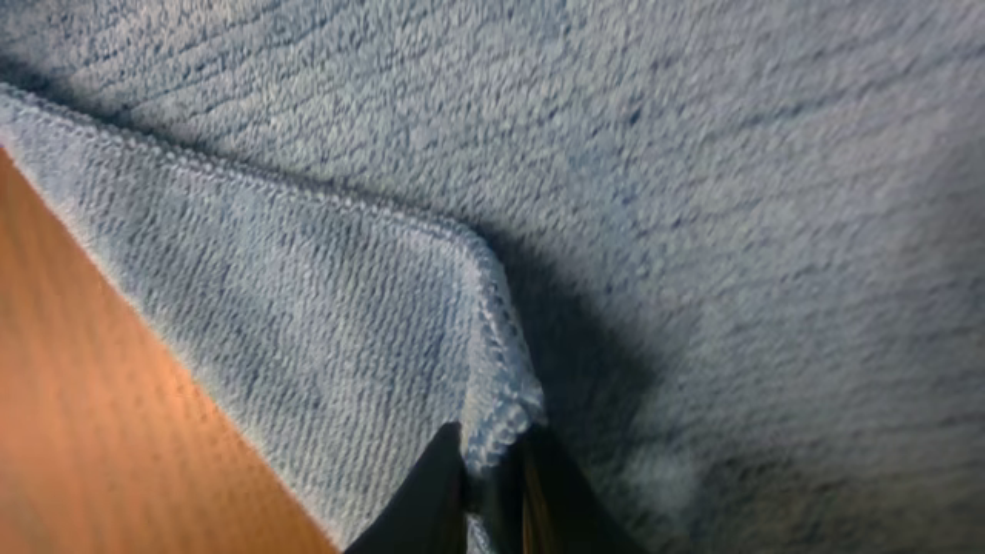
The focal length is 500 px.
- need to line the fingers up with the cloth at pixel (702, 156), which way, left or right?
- Right.
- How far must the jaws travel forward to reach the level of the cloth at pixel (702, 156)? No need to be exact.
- 2 centimeters.
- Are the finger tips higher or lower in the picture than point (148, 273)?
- Lower.
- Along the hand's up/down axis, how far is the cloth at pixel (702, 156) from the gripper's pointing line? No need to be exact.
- 5 centimeters up.
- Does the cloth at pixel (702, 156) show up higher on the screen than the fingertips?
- Yes.
